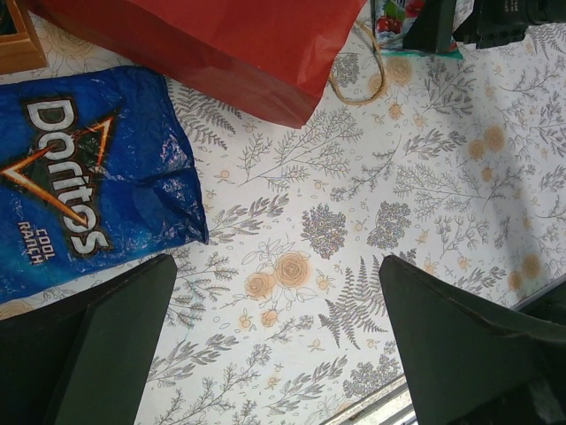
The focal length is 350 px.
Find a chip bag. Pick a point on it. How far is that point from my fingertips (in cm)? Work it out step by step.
Where the fingertips would meet: pixel (276, 260), depth ≈ 14.9 cm
Chip bag: pixel (101, 188), depth ≈ 29.6 cm
Forward = object depth - fingertip depth = 29.6 - 14.9 = 14.7 cm
Right of the fingertips ≈ -15.6 cm
Down from the fingertips ≈ -4.4 cm
Total distance = √(forward² + right² + down²) = √(14.7² + (-15.6)² + (-4.4)²) = 21.9 cm
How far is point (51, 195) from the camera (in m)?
0.279
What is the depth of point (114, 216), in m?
0.298
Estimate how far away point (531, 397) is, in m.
0.063
